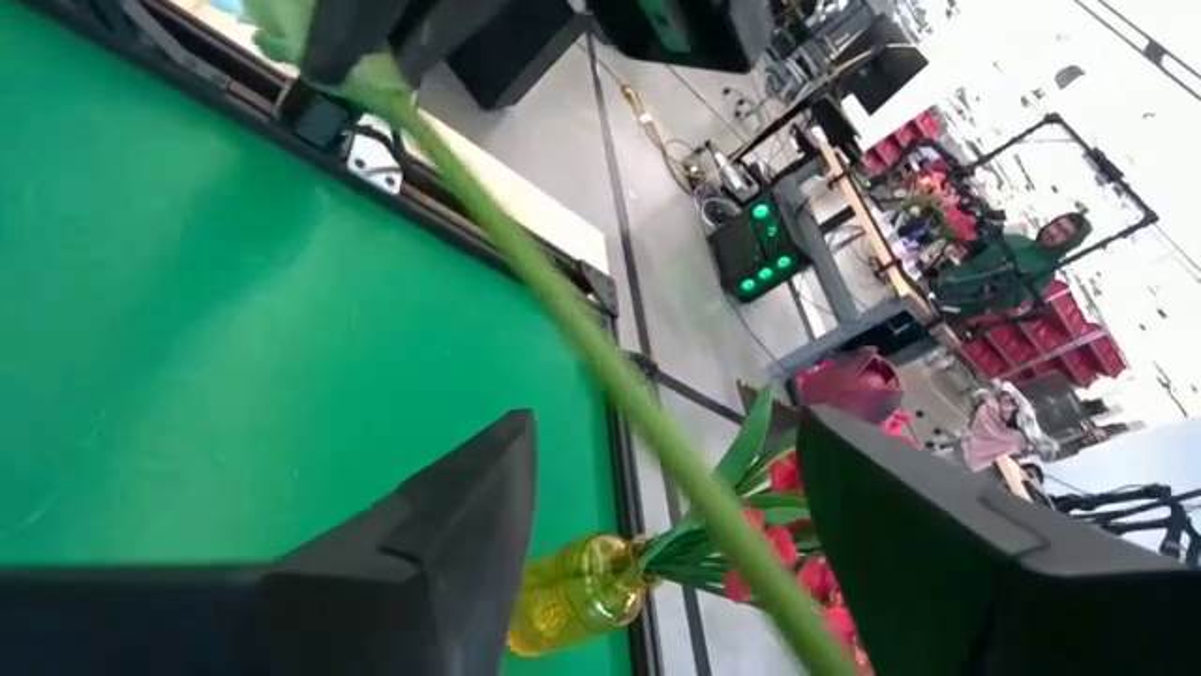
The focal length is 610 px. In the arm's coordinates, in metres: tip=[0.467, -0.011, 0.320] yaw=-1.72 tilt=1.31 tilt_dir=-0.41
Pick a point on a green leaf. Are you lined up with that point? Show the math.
Green leaf: at (740, 457)
Going straight down, the gripper lands: below the image
Offset right in the image ≈ 0.161 m
Offset up in the image ≈ 0.120 m
Image right, in the arm's axes = (cos(yaw), sin(yaw)) = (cos(-1.72), sin(-1.72)) = (-0.149, -0.989)
Image up, in the arm's axes = (-sin(yaw), cos(yaw)) = (0.989, -0.149)
Move = offset right * image right + offset up * image up = 0.161 * (-0.149, -0.989) + 0.120 * (0.989, -0.149) = (0.095, -0.177) m
Target = tip + move = (0.467, -0.011) + (0.095, -0.177) = (0.562, -0.188) m
Length of the move = sqrt(0.095^2 + (-0.177)^2) = 0.201 m
Lined up (within 0.02 m)? 0.201 >= 0.02, so no
